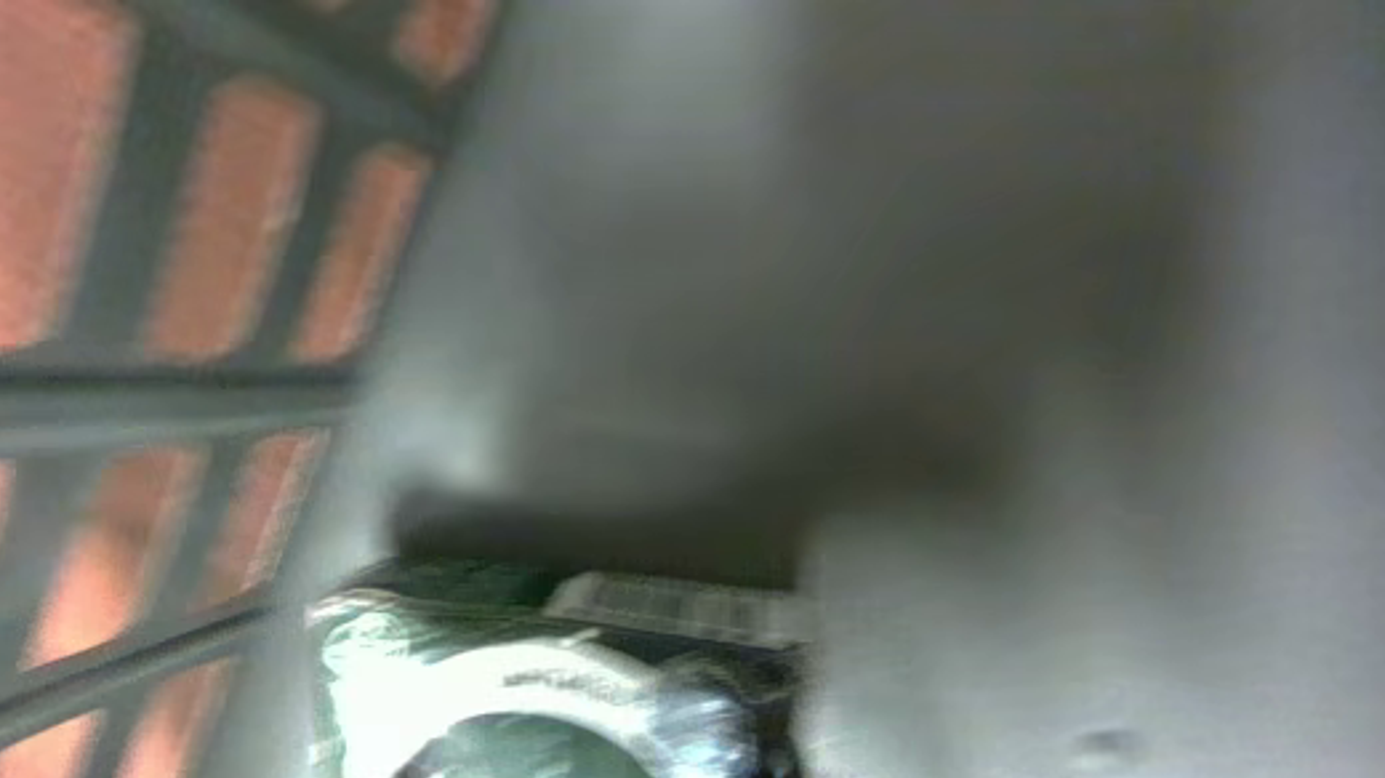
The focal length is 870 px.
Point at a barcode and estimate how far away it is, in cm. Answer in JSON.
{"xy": [720, 614], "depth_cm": 11.4}
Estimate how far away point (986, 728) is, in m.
0.122
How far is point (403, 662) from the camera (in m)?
0.109
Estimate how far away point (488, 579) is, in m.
0.124
